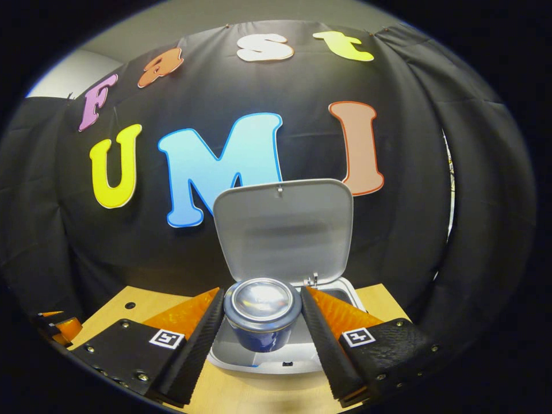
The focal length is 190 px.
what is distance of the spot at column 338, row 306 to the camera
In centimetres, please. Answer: 10.5
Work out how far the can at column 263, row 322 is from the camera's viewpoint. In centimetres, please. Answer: 9.9
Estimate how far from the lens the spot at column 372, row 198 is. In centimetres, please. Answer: 49.3
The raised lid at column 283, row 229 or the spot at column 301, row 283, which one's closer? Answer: raised lid at column 283, row 229
